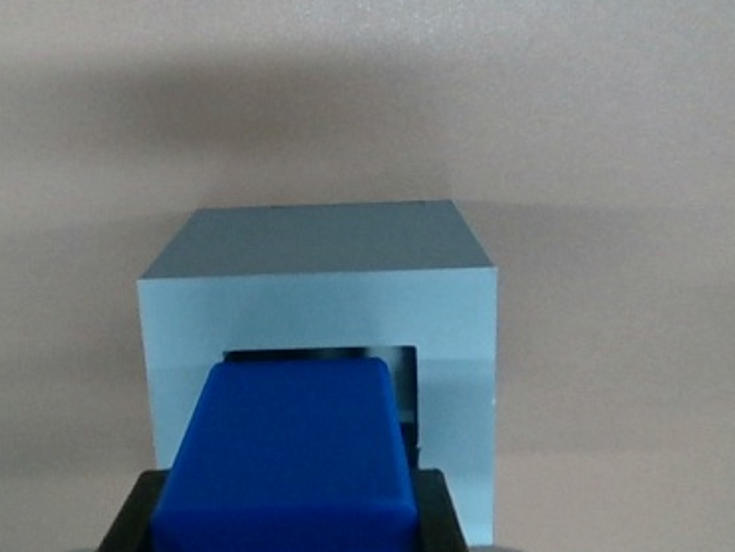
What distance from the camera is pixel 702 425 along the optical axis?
294 mm

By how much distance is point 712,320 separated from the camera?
0.926ft

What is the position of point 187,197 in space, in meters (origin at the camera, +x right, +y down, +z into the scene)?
(-0.062, -0.027, 0.262)

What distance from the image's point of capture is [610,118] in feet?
0.851

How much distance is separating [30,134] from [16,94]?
0.045 ft

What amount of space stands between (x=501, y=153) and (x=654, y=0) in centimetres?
7.0

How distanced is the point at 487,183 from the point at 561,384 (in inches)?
3.19

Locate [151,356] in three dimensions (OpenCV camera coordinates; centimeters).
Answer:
(-5.5, 2.0, 19.6)

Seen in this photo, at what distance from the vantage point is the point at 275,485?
0.452 feet

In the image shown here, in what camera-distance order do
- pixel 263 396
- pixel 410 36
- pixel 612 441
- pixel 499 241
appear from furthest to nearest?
pixel 612 441 → pixel 499 241 → pixel 410 36 → pixel 263 396

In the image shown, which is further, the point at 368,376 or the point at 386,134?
the point at 386,134

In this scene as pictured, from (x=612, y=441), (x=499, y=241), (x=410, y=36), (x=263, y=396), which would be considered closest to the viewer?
(x=263, y=396)

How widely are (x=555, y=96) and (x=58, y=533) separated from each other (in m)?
0.247

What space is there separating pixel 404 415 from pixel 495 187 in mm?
97

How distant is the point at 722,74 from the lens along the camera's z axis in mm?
257

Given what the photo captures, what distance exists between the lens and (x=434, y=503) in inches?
5.23

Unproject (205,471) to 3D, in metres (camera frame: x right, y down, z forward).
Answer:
(-0.030, 0.036, 0.143)

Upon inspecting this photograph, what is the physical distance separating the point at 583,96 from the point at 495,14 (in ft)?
0.133

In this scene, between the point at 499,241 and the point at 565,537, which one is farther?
the point at 565,537

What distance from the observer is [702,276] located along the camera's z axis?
27.7cm

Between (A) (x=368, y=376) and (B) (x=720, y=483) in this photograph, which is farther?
(B) (x=720, y=483)

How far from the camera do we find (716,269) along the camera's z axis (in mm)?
276

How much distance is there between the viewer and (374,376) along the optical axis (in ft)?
0.601
